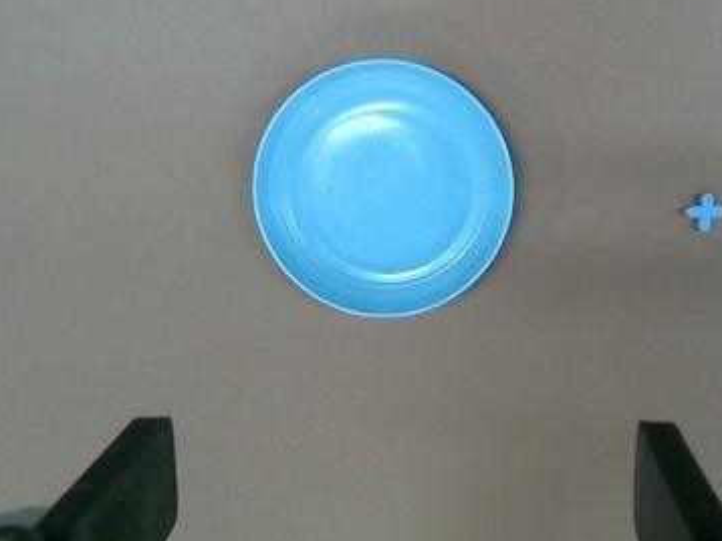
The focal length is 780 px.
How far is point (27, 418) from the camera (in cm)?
64.7
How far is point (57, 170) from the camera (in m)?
0.621
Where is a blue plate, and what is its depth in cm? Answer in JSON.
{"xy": [382, 190], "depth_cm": 61.7}
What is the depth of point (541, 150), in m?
0.618
